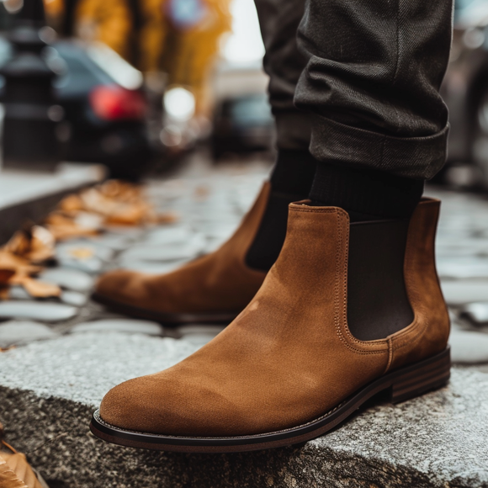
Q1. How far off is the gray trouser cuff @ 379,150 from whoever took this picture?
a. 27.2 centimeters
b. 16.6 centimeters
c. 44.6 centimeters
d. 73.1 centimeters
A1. d. 73.1 centimeters

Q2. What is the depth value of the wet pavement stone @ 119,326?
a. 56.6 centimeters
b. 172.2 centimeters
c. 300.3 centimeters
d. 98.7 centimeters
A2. d. 98.7 centimeters

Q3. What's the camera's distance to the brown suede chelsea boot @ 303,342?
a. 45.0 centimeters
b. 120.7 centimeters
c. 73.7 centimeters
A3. c. 73.7 centimeters

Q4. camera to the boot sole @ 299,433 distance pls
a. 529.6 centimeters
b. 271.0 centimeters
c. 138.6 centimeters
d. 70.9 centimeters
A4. d. 70.9 centimeters

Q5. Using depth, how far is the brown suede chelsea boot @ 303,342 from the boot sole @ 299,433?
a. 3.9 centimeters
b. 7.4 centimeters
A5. b. 7.4 centimeters

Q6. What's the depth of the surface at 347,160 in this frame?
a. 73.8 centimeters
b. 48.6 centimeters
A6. a. 73.8 centimeters

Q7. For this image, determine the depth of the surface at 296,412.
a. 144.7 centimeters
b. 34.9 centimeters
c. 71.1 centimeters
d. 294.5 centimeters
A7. c. 71.1 centimeters

